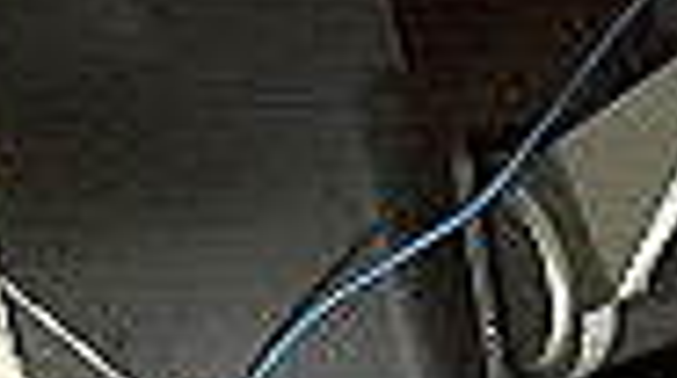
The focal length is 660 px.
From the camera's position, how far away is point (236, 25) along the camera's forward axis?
35.8 centimetres

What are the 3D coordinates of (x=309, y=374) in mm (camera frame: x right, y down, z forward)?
(-15, 97, 341)

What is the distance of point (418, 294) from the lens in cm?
35.2

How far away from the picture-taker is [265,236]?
1.134ft

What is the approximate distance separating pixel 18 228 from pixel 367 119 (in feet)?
0.590

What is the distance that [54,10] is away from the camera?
0.341 meters

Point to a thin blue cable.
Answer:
[389,265]

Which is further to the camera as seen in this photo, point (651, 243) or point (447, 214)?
point (447, 214)

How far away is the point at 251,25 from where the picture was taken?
359 millimetres

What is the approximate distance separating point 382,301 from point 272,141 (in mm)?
102

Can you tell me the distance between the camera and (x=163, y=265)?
33.7 cm

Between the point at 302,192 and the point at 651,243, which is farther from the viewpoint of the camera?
the point at 302,192

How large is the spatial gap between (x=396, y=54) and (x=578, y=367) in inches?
7.59

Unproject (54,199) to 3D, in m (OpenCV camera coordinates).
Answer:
(-0.135, 0.006, 0.332)

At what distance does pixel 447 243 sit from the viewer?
347 mm

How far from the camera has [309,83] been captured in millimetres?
359

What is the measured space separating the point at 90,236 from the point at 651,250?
0.266 m
